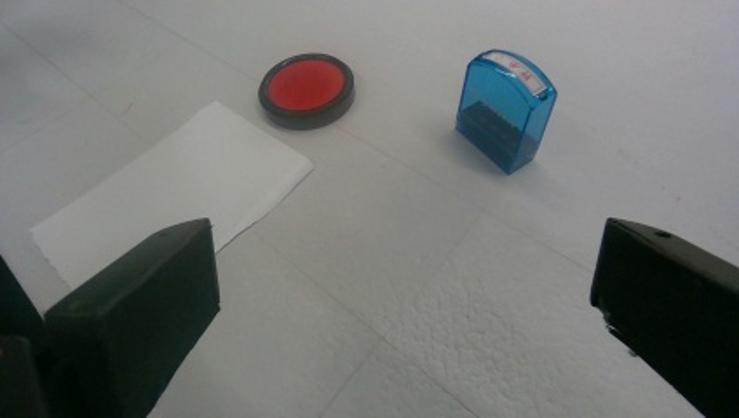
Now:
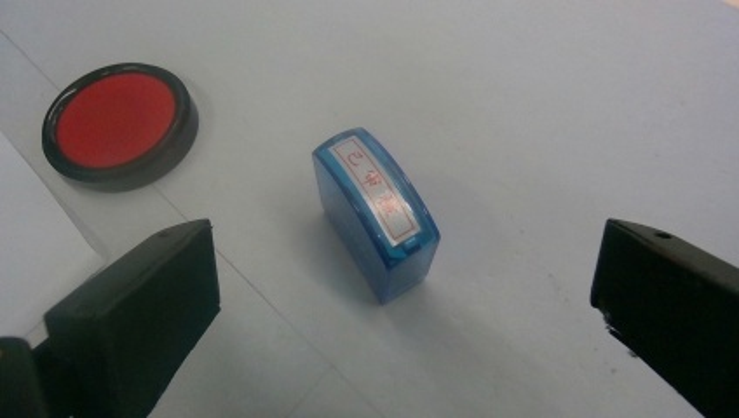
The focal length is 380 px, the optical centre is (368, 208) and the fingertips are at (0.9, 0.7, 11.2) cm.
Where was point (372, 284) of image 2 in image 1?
[499, 164]
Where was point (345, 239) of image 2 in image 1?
[474, 138]
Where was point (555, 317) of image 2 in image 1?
[630, 172]
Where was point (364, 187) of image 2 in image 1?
[510, 69]
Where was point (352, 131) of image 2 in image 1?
[491, 50]
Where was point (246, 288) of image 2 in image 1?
[413, 173]
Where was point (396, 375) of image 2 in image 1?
[528, 212]
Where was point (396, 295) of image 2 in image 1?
[517, 168]
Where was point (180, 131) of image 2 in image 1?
[349, 91]
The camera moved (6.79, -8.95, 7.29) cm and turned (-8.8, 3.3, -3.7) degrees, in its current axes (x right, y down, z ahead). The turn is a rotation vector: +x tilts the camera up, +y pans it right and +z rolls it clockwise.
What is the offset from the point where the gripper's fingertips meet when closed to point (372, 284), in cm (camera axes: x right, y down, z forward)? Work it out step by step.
In image 1: (499, 164)
Lens distortion: small
Without the rotation = (499, 164) rotated by (8.8, -3.3, 3.7) degrees = (483, 113)
Shift in y = 113 − 284 = -171 px
Pixels from centre = 113 − 208 = -95 px
Depth = (focal length × move down − pixels from centre × move ahead) ÷ shift = (380 × (-8.95) − (-95) × 7.29) ÷ (-171) = (-3401 − (-692.55)) ÷ (-171) = -2708.45 ÷ (-171) = 15.8 cm
Right of the camera = (x − centre x) × depth ÷ focal length = (372 − 368) × 15.8 ÷ 380 = 0.2 cm
Down from the camera = (y − centre y) × depth ÷ focal length = (284 − 208) × 15.8 ÷ 380 = 3.2 cm
Offset = (right, down, depth) − fingertips = (0.2, 3.2, 15.8) − (0.9, 0.7, 11.2) = (-0.7, 2.5, 4.6) cm
Between the fingers? no
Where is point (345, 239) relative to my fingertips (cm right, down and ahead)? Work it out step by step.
In image 1: (474, 138)
Lens distortion: small
Without the rotation = (474, 138) rotated by (8.8, -3.3, 3.7) degrees = (461, 84)
Shift in y = 84 − 239 = -155 px
Pixels from centre = 84 − 208 = -124 px
Depth = (focal length × move down − pixels from centre × move ahead) ÷ shift = (380 × (-8.95) − (-124) × 7.29) ÷ (-155) = (-3401 − (-903.96)) ÷ (-155) = -2497.04 ÷ (-155) = 16.1 cm
Right of the camera = (x − centre x) × depth ÷ focal length = (345 − 368) × 16.1 ÷ 380 = -1.0 cm
Down from the camera = (y − centre y) × depth ÷ focal length = (239 − 208) × 16.1 ÷ 380 = 1.3 cm
Offset = (right, down, depth) − fingertips = (-1.0, 1.3, 16.1) − (0.9, 0.7, 11.2) = (-1.9, 0.6, 4.9) cm
Between the fingers? no
